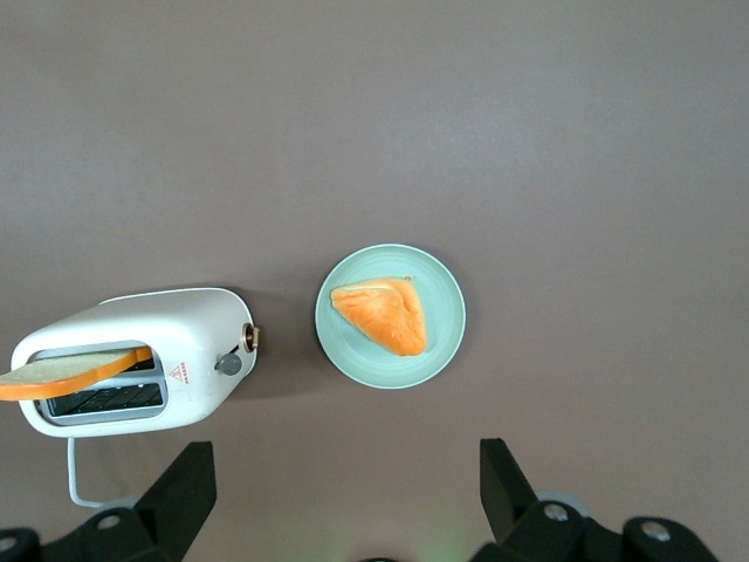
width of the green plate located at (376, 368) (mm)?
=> 201 mm
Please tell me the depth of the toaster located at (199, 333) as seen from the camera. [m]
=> 0.482 m
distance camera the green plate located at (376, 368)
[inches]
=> 24.6 in
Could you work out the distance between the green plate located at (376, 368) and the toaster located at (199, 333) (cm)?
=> 24.5 cm
